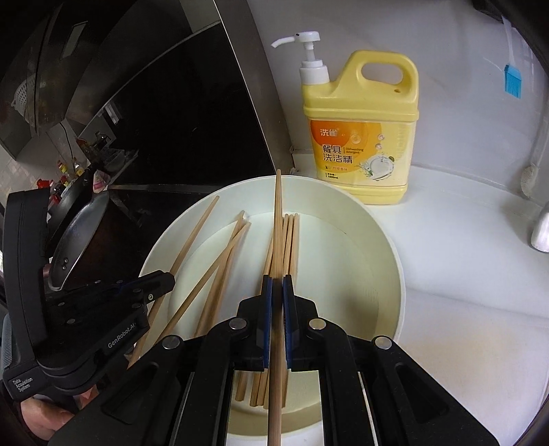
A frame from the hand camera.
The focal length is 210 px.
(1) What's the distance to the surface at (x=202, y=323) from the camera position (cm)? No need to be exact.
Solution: 22cm
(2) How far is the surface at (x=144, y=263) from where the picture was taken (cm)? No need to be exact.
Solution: 23cm
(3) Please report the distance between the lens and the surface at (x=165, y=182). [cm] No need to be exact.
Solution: 49cm
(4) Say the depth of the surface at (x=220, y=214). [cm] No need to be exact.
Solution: 30cm
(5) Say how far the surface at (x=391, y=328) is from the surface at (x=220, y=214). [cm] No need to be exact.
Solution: 26cm
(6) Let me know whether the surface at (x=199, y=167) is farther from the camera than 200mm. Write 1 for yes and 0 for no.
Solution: 1
